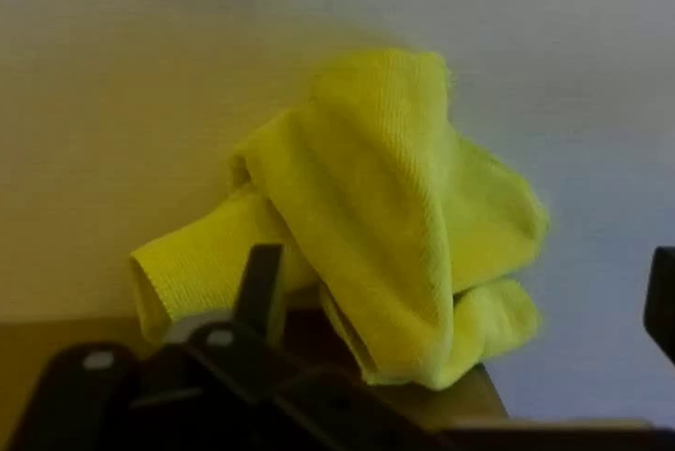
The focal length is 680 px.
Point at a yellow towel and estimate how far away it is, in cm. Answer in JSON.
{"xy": [405, 219], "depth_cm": 27.1}
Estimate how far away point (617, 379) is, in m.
0.412
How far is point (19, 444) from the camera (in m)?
0.089
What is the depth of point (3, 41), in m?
0.309
